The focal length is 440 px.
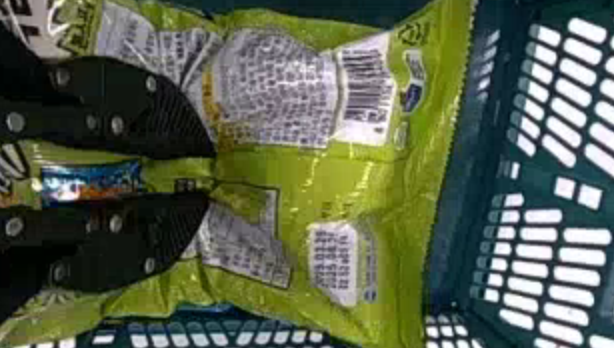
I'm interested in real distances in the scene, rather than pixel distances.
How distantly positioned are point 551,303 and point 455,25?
145 millimetres

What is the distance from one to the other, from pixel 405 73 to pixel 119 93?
88 mm

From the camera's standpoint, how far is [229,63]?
153mm

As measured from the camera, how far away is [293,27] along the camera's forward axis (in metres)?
0.156

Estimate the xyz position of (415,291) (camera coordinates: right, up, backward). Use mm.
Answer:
(41, -44, -161)

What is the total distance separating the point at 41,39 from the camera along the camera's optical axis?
0.135m

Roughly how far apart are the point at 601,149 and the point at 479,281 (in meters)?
0.106

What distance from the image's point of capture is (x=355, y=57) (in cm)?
14.7

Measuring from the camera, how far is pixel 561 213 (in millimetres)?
197

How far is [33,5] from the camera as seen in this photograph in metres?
0.134

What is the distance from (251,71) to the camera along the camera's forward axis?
0.151 meters

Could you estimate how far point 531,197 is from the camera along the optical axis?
0.709 ft

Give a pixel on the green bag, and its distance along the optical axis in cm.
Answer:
(355, 177), 15.3 cm

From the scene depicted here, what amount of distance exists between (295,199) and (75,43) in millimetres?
86

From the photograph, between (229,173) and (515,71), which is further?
(515,71)

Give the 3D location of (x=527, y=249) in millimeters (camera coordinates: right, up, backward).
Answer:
(114, -39, -216)

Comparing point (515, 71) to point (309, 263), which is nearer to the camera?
point (309, 263)

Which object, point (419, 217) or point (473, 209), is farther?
point (473, 209)
